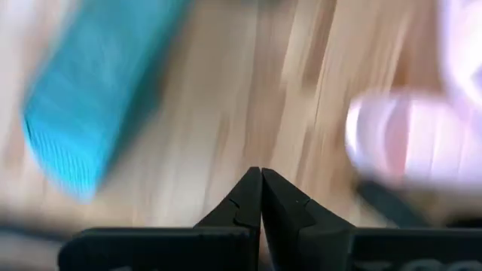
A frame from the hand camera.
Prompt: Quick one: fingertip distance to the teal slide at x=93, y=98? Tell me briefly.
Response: 20.7 cm from the fingertips.

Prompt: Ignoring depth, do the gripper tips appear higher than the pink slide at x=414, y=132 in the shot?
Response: No.

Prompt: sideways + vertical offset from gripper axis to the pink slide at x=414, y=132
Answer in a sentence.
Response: It's 19.8 cm right and 3.8 cm down in the gripper's frame.

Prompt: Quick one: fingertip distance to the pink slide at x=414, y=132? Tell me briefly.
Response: 27.2 cm from the fingertips.

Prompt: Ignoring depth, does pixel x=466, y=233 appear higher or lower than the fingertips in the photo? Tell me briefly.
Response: In the photo, pixel x=466, y=233 appears lower than the fingertips.

